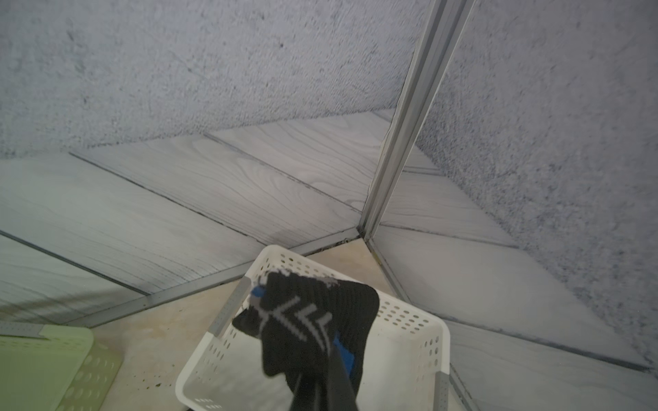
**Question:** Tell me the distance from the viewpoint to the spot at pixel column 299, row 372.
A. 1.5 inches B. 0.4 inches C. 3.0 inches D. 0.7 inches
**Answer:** C

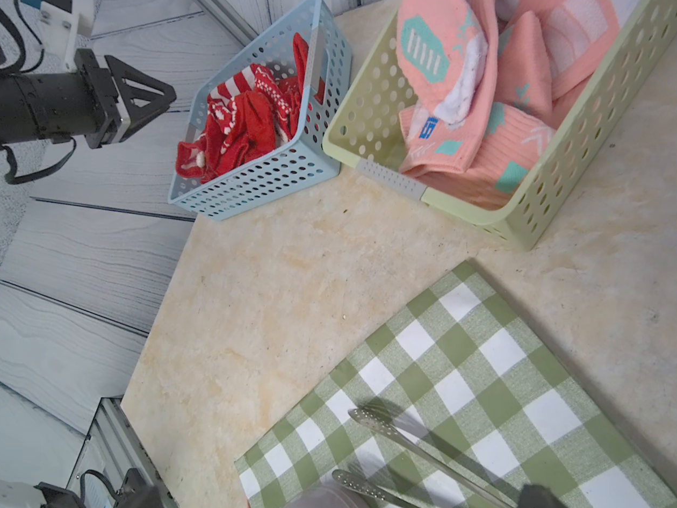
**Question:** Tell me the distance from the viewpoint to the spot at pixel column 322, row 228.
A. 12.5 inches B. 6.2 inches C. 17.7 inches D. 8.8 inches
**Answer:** C

